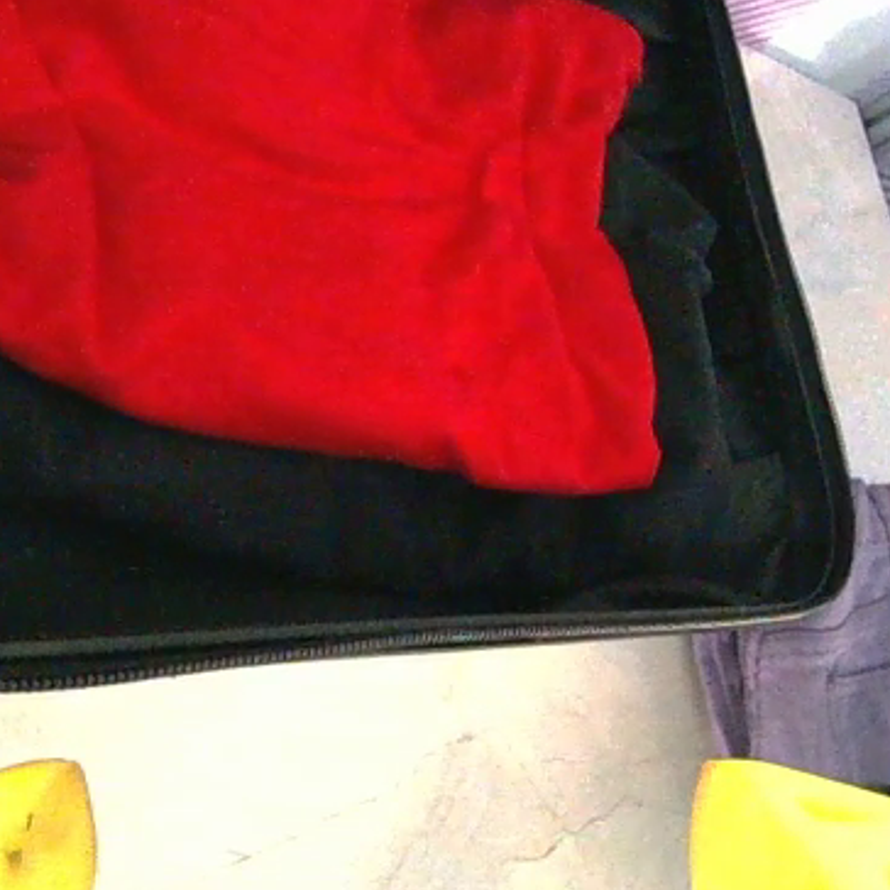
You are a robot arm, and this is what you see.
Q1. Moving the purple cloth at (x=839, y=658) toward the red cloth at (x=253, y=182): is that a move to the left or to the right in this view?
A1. left

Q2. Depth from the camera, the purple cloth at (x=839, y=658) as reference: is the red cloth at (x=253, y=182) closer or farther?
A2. closer

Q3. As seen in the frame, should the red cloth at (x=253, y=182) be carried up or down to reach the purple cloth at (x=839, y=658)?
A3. down

